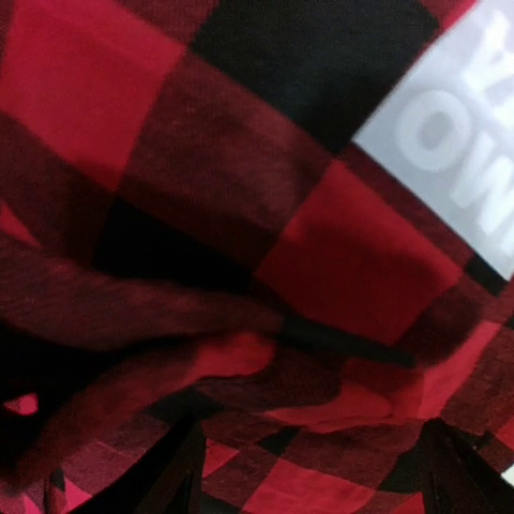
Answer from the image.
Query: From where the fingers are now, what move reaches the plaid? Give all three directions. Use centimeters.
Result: 4.1 to the left; 4.8 up; 1.2 forward
